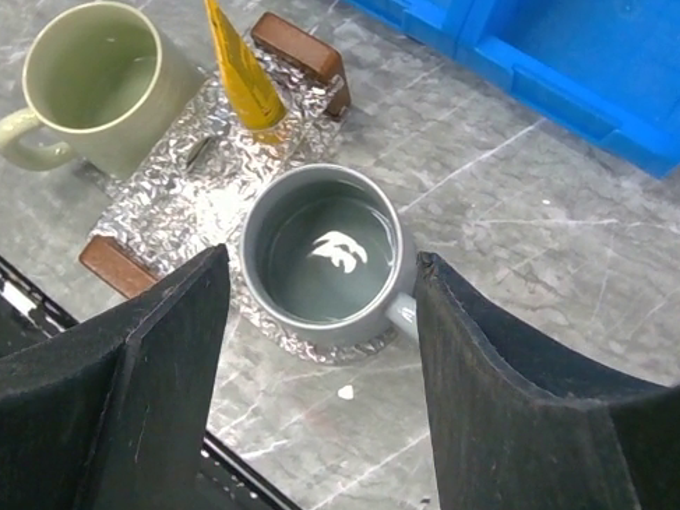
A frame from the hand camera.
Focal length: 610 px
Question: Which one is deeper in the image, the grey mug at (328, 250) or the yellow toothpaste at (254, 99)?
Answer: grey mug

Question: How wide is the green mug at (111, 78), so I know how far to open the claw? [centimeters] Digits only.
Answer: 9.8

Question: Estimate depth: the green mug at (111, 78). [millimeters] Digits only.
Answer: 447

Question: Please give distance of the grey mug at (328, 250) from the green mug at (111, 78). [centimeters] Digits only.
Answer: 20.6

